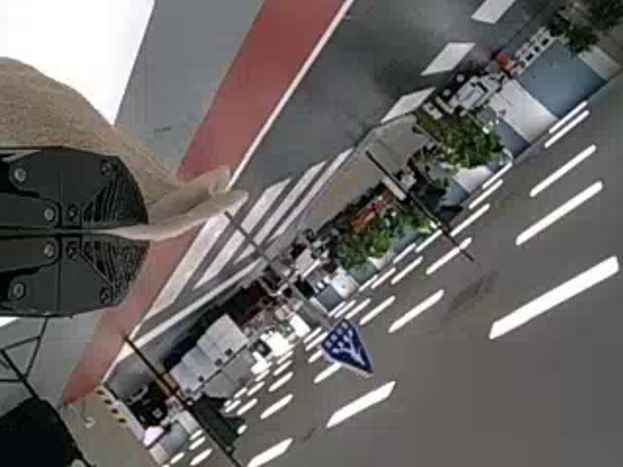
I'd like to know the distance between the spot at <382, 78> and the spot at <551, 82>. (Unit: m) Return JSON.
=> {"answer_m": 10.74}
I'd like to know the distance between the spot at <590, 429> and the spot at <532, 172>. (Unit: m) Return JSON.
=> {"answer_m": 8.67}
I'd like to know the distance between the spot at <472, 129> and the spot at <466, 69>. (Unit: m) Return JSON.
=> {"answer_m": 1.22}
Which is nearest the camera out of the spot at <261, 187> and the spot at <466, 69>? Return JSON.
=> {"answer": "spot at <261, 187>"}
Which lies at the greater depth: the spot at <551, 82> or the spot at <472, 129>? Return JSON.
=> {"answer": "spot at <551, 82>"}
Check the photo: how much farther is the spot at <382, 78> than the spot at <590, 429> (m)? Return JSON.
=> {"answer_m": 2.64}
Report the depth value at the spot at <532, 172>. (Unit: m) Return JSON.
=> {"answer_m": 9.82}
